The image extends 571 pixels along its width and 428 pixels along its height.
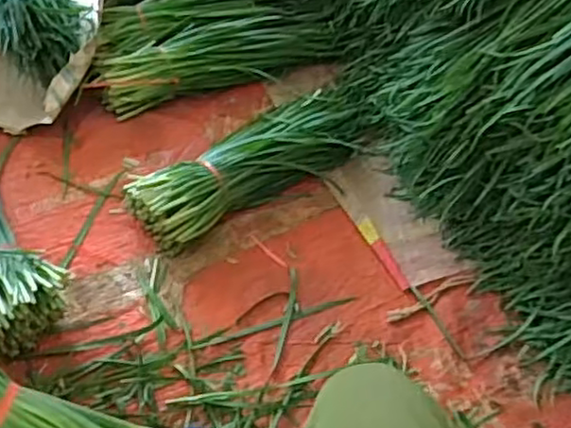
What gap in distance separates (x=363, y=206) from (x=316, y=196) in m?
0.077

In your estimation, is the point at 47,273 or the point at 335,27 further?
the point at 335,27

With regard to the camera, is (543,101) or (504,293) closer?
(543,101)

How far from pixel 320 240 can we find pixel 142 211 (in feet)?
0.917

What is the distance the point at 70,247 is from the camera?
1017mm

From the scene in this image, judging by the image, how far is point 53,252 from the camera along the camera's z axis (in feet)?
3.310

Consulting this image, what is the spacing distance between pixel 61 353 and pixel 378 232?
1.678 ft

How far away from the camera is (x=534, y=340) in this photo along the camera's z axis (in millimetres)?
1010

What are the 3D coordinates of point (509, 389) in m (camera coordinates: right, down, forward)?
(0.294, 0.236, 0.972)

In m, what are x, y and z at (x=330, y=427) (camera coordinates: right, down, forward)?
(0.034, 0.173, 0.569)

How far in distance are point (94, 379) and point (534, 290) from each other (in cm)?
63.0

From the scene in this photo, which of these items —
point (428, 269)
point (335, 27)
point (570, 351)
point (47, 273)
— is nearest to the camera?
point (47, 273)

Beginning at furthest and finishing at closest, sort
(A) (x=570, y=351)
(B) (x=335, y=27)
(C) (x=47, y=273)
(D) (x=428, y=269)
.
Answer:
(B) (x=335, y=27) > (D) (x=428, y=269) > (A) (x=570, y=351) > (C) (x=47, y=273)

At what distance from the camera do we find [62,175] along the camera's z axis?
109.3cm

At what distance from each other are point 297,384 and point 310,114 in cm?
45.2

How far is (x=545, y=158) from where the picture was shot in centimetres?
96.6

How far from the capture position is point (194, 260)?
1039 millimetres

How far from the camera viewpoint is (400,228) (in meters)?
1.101

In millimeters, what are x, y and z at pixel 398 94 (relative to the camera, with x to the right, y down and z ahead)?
(175, -190, 1135)

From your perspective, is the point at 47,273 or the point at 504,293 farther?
the point at 504,293

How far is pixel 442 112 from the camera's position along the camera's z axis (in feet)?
3.477

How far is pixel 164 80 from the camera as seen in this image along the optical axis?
1.164 m

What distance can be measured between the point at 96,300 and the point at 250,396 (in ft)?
0.852
